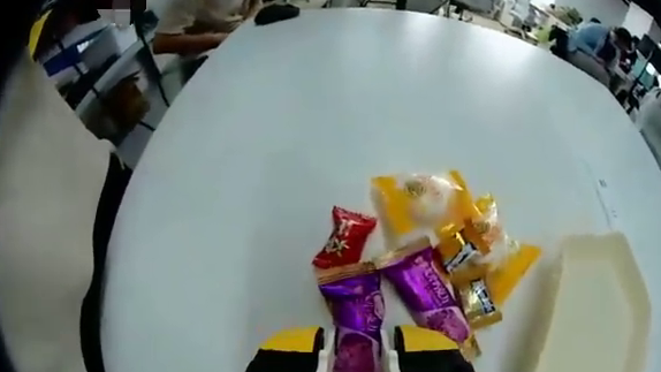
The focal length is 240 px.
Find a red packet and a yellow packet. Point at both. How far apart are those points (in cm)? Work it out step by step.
Red packet: pixel (352, 227), depth ≈ 15.6 cm
Yellow packet: pixel (415, 202), depth ≈ 15.4 cm
Gap in the image plane ≈ 4.3 cm
Depth gap = 15.6 - 15.4 = 0.2 cm
Distance = √(gap in the image plane² + depth gap²) = √(4.3² + 0.2²) = 4.3 cm
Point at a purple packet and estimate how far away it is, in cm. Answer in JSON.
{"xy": [350, 288], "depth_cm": 13.5}
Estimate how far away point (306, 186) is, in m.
0.181
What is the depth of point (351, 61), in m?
0.272
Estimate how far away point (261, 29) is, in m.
0.352
